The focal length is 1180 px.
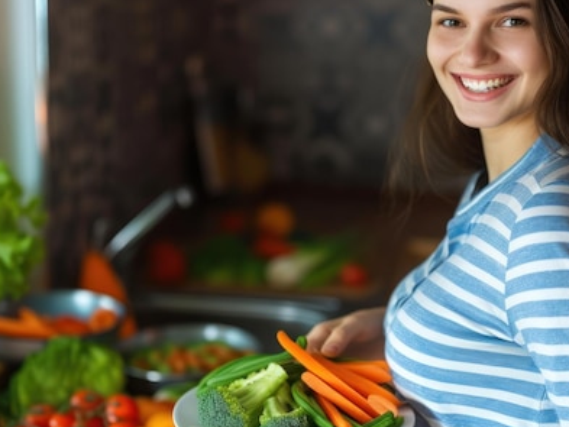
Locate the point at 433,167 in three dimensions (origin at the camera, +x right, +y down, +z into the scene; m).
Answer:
(0.20, -0.06, 1.59)

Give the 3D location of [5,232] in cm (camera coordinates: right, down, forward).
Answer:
(-43, 3, 186)

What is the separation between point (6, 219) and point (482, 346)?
886 mm

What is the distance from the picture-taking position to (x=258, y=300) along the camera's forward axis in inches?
99.0

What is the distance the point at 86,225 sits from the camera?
262 centimetres

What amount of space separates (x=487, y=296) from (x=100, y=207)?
5.22 feet

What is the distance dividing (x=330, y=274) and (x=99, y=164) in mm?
578

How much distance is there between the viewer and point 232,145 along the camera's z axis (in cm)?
343

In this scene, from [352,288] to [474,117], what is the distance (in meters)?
1.30

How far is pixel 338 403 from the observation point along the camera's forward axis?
1387mm

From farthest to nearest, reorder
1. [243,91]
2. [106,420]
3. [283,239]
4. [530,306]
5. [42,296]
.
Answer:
1. [243,91]
2. [283,239]
3. [42,296]
4. [106,420]
5. [530,306]

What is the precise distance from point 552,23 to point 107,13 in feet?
5.29

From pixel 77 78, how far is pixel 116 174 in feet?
1.19

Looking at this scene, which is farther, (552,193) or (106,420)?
(106,420)

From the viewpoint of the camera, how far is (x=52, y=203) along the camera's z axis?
2406 millimetres

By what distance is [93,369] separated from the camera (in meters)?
1.86

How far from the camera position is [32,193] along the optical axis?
2321 millimetres

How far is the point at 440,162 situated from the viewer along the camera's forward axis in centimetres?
161

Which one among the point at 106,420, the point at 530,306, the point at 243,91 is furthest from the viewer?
the point at 243,91

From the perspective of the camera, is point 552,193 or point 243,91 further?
point 243,91

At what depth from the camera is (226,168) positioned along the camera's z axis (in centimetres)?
339

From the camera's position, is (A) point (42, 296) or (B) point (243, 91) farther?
(B) point (243, 91)

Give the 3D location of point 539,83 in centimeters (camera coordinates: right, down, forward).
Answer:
(28, -14, 130)
